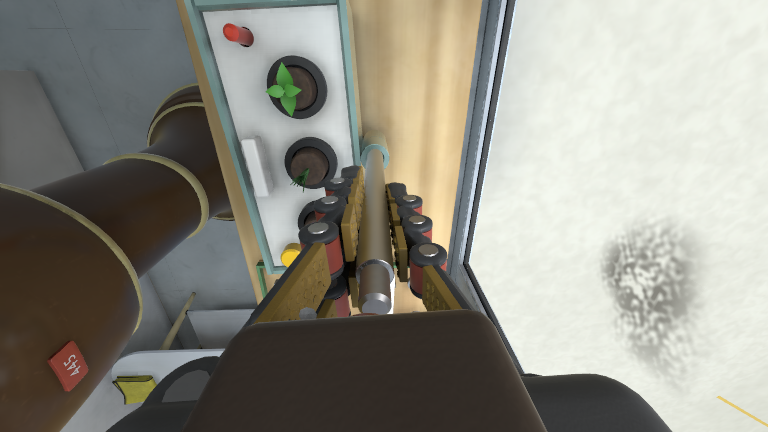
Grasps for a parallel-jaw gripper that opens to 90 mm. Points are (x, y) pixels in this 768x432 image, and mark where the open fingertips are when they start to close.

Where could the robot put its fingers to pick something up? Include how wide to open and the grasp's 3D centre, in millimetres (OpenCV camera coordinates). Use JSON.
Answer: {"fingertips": [[243, 165], [278, 163]], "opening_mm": 36, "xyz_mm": [-126, -53, 284]}

